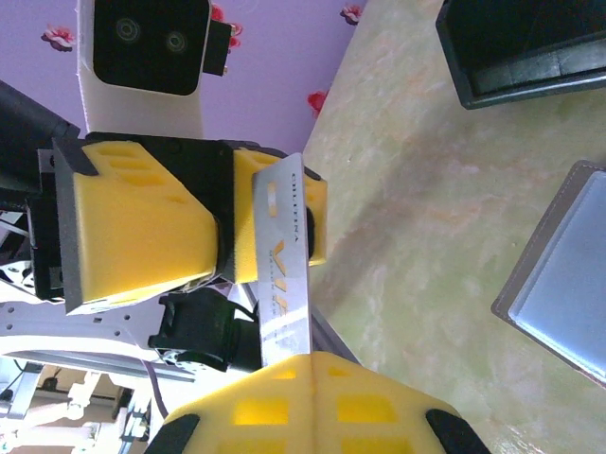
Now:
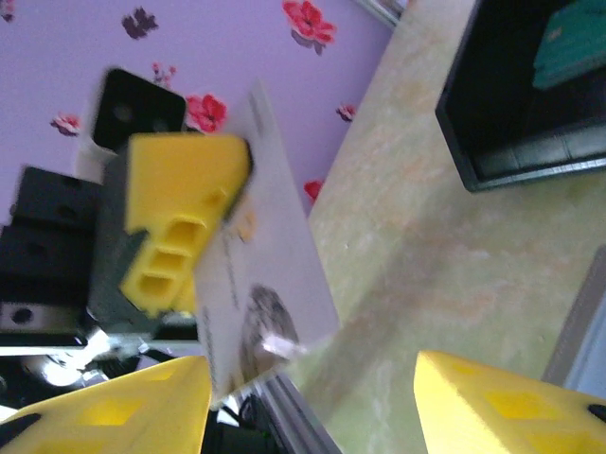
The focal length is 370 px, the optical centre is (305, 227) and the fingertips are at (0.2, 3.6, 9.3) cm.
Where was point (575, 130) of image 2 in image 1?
[569, 47]
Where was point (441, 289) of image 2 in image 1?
[433, 202]
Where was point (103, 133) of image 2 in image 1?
[104, 61]
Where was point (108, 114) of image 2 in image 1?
[107, 36]
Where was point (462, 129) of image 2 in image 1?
[461, 43]
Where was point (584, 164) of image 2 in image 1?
[574, 80]
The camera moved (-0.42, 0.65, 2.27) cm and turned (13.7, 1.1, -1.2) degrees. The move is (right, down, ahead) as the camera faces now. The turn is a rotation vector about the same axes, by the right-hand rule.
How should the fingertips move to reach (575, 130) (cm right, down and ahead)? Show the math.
In image 1: (569, 47)
Lens distortion: small
Without the rotation = (569, 47) rotated by (-13.7, -1.1, 1.2) degrees = (541, 153)
Disparity in x = 541 - 575 = -34 px
Pixels from centre = 541 - 305 = 236 px
Depth = (focal length * move right - pixels from centre * move ahead) / disparity = (370 * (-0.42) - 236 * 2.27) / (-34) = (-155.4 - 535.72) / (-34) = -691.12 / (-34) = 20.3 cm
Right of the camera ≈ 15.0 cm
Down from the camera ≈ -5.4 cm
Offset = (right, down, depth) - fingertips = (15.0, -5.4, 20.3) - (0.2, 3.6, 9.3) = (14.8, -9.0, 11.0) cm
Is that point where the fingertips would close? no
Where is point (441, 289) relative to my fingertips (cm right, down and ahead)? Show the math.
In image 1: (433, 202)
Lens distortion: small
Without the rotation = (433, 202) rotated by (-13.7, -1.1, 1.2) degrees = (426, 294)
Disparity in x = 426 - 441 = -15 px
Pixels from centre = 426 - 305 = 121 px
Depth = (focal length * move right - pixels from centre * move ahead) / disparity = (370 * (-0.42) - 121 * 2.27) / (-15) = (-155.4 - 274.67) / (-15) = -430.07 / (-15) = 28.7 cm
Right of the camera = (x - centre x) * depth / focal length = (441 - 305) * 28.7 / 370 = 10.5 cm
Down from the camera = (y - centre y) * depth / focal length = (289 - 227) * 28.7 / 370 = 4.8 cm
Offset = (right, down, depth) - fingertips = (10.5, 4.8, 28.7) - (0.2, 3.6, 9.3) = (10.3, 1.2, 19.4) cm
Is that point where the fingertips would close? no
